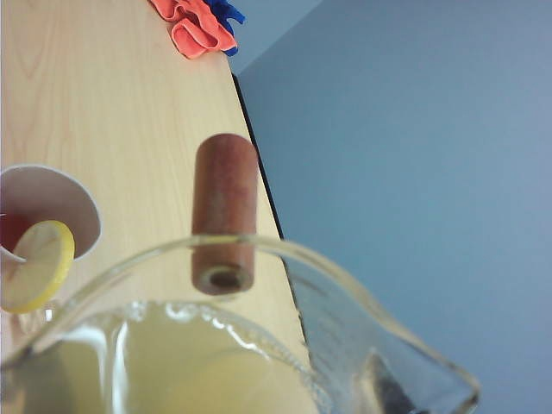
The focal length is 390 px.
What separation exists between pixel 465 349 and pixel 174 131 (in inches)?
52.43

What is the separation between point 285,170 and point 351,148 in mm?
410

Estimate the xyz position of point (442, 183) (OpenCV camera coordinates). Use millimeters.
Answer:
(647, -90, 1582)

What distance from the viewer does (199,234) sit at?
0.091 m

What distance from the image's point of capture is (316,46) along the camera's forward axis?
7.164 ft

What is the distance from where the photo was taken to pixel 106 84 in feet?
1.641

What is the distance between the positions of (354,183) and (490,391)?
0.966 meters

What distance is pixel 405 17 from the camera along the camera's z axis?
1.861 m

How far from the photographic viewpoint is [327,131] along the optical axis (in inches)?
79.05

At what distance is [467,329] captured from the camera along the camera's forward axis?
56.02 inches

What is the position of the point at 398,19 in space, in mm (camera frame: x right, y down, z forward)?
(563, -890, 1883)

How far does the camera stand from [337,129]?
1970mm

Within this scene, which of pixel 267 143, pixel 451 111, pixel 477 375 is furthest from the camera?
pixel 267 143

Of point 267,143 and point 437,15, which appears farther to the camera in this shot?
point 267,143

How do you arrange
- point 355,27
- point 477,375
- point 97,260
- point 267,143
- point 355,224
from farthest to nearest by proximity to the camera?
point 267,143 > point 355,27 > point 355,224 > point 477,375 > point 97,260

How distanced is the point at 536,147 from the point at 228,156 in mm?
1593

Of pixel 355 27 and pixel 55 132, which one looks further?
pixel 355 27

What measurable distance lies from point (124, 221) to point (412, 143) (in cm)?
150.2

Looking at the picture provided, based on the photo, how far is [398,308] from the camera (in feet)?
5.239

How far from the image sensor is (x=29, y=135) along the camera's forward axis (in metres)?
0.379

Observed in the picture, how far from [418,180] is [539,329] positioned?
68.1cm

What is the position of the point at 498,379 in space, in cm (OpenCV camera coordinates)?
(73.7, 58.8, 133.4)
